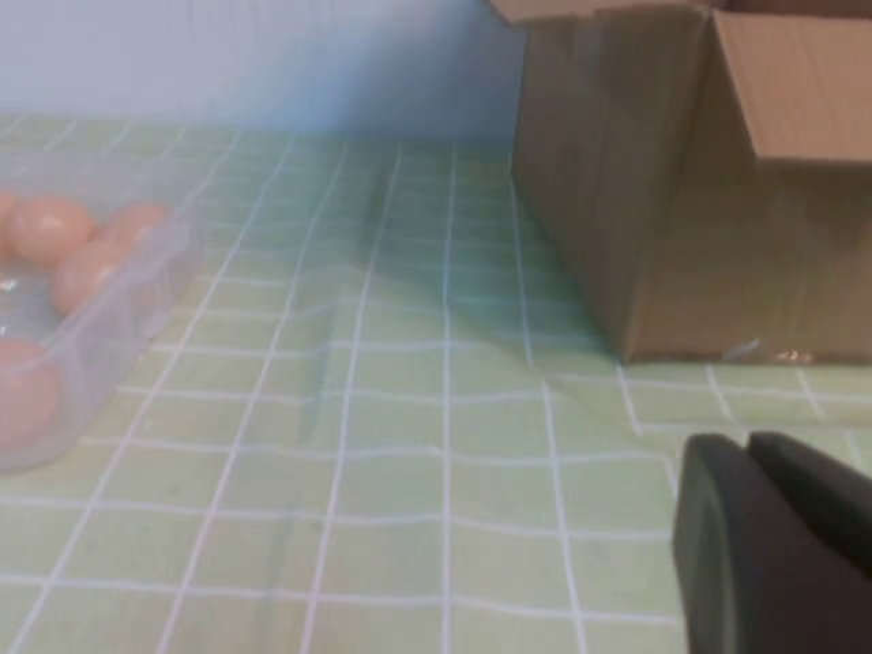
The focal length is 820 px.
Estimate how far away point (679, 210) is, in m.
0.384
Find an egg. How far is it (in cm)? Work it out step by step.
Location: (83, 273)
Opposite edges: (53, 303), (114, 242)
Span in pixels = sqrt((114 - 53)^2 + (303 - 242)^2) = 86 px
Real span ≈ 4.1 cm
Distance from the camera = focal length * real span / span in pixels = 820 * 4.1 / 86 = 39.1 cm
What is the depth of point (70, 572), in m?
0.296
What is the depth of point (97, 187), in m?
0.472
